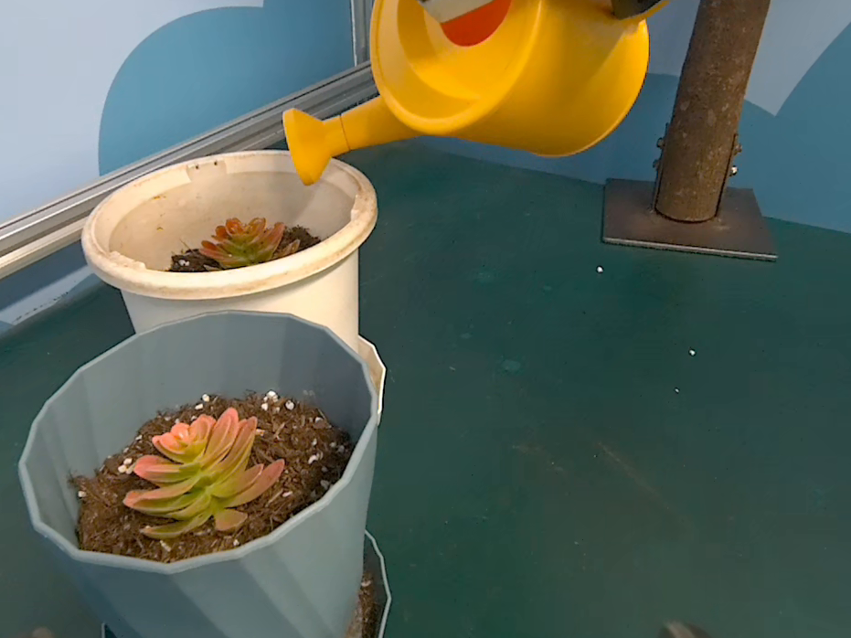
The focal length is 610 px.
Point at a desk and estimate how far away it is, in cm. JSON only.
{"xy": [728, 456], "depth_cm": 37.1}
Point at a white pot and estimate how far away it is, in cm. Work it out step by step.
Pixel: (255, 297)
Edges: (82, 234), (359, 248)
Size in pixels = sqrt((359 - 82)^2 + (248 - 234)^2) = 277 px
True size: about 14.6 cm
Depth = focal length * true size / size in pixels = 610 * 14.6 / 277 = 32.2 cm
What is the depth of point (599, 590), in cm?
30.9
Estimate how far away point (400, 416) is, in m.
0.406
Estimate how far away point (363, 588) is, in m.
0.304
